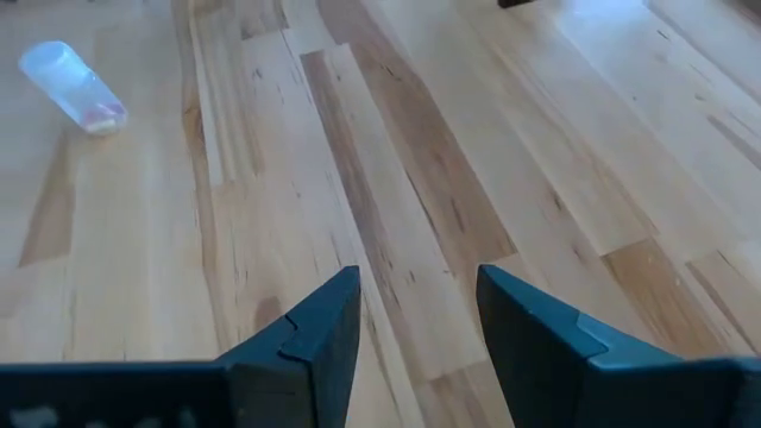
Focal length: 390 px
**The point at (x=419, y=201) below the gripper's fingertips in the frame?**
No.

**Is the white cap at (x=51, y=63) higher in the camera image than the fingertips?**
Yes.

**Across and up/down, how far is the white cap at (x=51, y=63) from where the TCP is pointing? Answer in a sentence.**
To face the white cap at (x=51, y=63) head-on, the hand should translate 0.230m left and 0.061m up.

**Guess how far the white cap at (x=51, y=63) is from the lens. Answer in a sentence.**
As far as I can tell, the white cap at (x=51, y=63) is 0.247m from the camera.

